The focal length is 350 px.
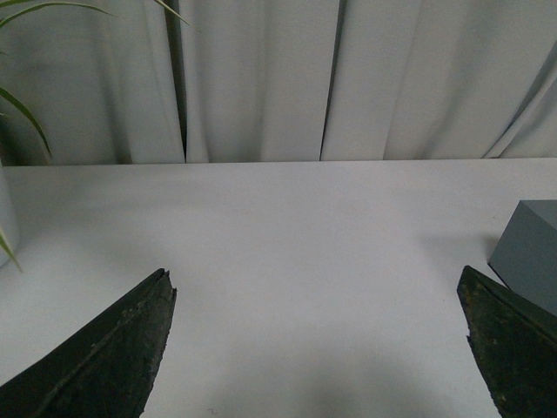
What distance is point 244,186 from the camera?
1.641 feet

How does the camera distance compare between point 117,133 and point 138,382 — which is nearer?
point 138,382

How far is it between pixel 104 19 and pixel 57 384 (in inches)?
18.37

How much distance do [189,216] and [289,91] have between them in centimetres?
22.0

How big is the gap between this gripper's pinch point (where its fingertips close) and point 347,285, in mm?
257

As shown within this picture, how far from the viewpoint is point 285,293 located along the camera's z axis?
334mm

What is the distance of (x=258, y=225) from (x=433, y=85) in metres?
0.333

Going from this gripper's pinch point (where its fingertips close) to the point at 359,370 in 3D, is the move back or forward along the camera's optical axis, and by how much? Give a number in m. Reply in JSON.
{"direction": "forward", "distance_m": 0.168}

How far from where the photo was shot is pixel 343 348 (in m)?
0.285

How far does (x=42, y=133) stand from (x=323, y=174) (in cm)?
40.6

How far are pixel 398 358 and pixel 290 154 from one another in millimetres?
353

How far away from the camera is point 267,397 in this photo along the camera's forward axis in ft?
0.822

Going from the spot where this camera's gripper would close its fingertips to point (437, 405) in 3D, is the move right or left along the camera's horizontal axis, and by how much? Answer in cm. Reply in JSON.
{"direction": "right", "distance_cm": 10.4}

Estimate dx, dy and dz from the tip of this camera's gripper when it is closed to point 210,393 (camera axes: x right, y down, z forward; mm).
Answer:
(-60, 112, 149)

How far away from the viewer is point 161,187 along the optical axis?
49.0 cm

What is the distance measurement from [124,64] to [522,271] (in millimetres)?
512

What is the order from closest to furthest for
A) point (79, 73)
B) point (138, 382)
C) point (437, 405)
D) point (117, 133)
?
point (138, 382) → point (437, 405) → point (79, 73) → point (117, 133)

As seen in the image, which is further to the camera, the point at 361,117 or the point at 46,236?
the point at 361,117

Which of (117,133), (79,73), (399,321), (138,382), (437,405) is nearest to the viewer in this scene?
(138,382)

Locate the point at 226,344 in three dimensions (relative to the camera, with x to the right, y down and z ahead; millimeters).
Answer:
(-42, 107, 284)

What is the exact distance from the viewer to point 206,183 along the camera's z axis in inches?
19.84

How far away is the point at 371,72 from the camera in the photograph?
1.537 ft

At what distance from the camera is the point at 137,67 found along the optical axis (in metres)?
0.444

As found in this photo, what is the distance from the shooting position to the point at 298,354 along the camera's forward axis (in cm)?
27.9

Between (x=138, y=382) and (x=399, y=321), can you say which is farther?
(x=399, y=321)

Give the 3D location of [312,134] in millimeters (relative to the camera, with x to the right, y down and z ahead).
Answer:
(53, -121, 529)

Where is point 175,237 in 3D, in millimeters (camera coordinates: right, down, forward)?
(-118, 27, 397)
